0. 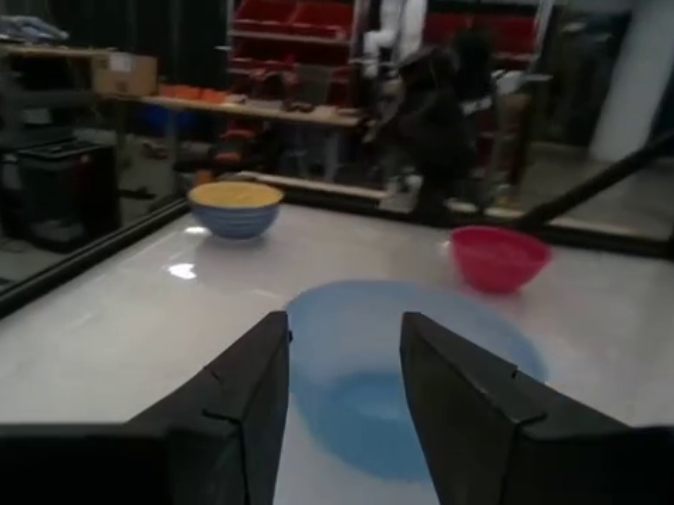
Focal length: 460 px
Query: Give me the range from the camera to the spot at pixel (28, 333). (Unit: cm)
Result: approx. 36.4 centimetres
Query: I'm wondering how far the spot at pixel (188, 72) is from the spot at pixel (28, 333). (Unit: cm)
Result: approx. 397.8 centimetres
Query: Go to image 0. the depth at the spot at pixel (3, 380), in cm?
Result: approx. 31.1 centimetres
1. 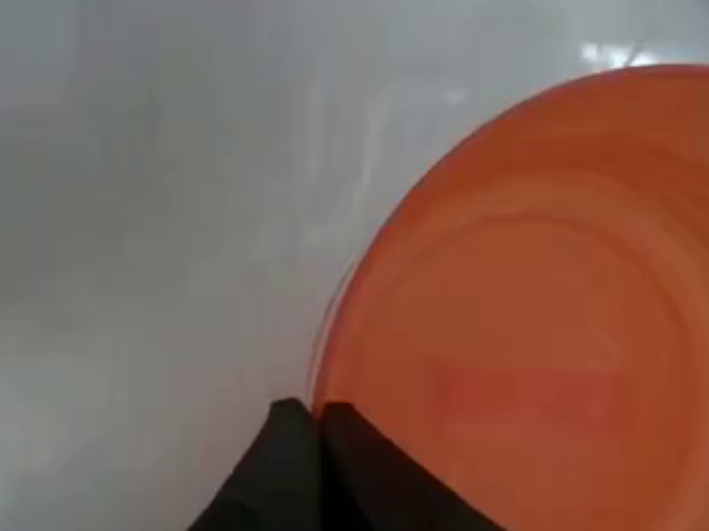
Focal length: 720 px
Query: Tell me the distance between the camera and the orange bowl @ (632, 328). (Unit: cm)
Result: approx. 13.7 centimetres
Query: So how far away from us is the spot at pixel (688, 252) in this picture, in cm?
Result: approx. 13.8 centimetres
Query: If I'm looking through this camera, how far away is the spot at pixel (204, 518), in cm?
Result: approx. 6.6 centimetres
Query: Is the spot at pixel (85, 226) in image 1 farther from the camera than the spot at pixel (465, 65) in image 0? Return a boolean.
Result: false
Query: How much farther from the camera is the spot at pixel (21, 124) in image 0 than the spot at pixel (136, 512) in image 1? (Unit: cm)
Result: 283.1 centimetres
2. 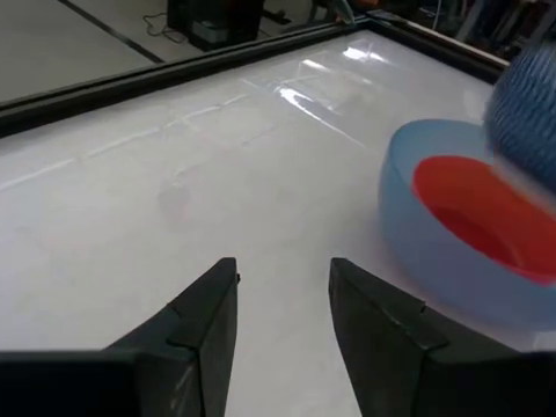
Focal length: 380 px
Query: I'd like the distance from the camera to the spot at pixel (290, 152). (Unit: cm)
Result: approx. 34.3 centimetres
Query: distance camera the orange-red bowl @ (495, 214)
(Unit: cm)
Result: approx. 30.2 centimetres
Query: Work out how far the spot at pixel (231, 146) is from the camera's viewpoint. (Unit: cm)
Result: approx. 32.8 centimetres
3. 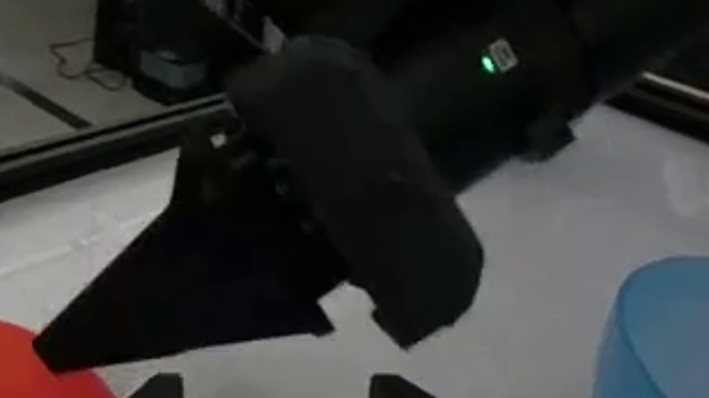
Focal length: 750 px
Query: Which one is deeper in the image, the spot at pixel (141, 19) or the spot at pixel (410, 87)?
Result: the spot at pixel (141, 19)
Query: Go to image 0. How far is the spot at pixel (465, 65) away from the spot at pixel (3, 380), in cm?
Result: approx. 58.4 centimetres
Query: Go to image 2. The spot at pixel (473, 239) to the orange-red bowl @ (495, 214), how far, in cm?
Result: approx. 2.8 centimetres
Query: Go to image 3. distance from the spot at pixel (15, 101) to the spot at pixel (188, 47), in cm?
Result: approx. 65.1 centimetres
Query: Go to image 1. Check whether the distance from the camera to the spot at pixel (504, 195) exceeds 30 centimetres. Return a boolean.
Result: false
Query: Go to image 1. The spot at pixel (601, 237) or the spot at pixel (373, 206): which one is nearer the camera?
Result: the spot at pixel (601, 237)
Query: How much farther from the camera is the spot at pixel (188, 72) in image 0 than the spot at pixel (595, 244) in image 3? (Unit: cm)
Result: 339.1 centimetres
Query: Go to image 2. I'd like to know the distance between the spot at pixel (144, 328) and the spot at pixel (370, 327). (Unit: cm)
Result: approx. 4.5 centimetres
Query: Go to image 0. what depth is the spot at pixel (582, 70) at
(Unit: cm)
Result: approx. 428.4 centimetres
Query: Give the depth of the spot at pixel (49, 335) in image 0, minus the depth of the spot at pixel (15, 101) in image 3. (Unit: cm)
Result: -209.0 centimetres
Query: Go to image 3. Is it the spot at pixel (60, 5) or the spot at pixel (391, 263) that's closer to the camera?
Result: the spot at pixel (391, 263)
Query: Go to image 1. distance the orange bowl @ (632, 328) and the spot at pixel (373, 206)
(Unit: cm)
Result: approx. 9.7 centimetres
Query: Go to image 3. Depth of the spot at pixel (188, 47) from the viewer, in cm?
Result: approx. 270.4 centimetres
